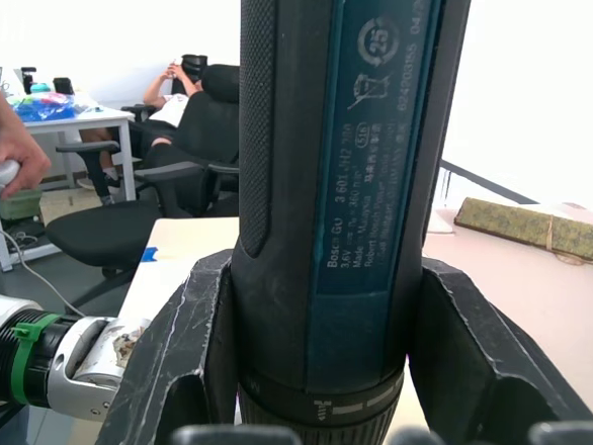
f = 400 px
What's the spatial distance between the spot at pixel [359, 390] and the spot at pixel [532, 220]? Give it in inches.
24.4 in
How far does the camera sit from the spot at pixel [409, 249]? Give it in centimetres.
6.7 cm
